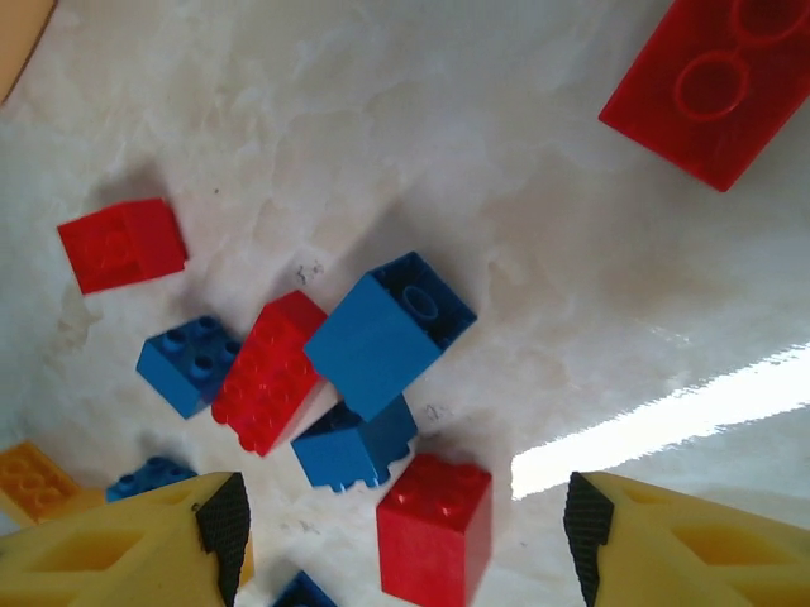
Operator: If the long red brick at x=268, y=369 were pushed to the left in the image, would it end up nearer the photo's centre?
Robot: no
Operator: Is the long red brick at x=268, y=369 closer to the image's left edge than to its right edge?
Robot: yes
